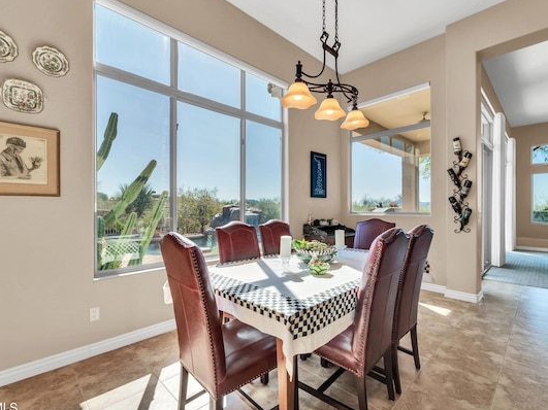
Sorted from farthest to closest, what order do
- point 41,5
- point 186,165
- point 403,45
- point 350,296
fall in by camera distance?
point 403,45 → point 186,165 → point 41,5 → point 350,296

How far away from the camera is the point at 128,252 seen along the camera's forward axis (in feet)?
8.71

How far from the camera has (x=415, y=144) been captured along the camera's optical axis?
4330 mm

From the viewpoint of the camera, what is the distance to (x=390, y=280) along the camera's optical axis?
156 centimetres

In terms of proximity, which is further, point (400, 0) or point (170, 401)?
point (400, 0)

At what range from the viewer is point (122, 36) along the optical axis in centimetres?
264

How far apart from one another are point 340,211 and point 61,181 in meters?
4.14

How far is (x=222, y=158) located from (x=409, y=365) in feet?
9.25

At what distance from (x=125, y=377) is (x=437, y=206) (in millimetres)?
4113

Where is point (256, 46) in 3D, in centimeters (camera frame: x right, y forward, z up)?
(-23, 370, 210)

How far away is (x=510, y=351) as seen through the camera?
2.35 metres

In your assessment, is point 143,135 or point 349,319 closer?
point 349,319

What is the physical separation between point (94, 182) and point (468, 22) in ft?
15.4

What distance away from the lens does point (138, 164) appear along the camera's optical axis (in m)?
2.73

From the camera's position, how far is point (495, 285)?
13.9ft

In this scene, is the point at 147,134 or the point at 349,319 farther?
the point at 147,134

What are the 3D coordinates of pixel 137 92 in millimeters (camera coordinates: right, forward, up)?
(-1333, 2725, 1105)

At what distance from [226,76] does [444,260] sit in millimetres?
3843

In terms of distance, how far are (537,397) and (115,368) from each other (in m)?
2.96

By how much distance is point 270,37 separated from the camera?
3.89m

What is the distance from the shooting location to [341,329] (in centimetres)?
151

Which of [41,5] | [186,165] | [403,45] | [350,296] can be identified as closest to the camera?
[350,296]

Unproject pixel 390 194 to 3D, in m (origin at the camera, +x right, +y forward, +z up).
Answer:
(1.93, 4.60, 0.18)
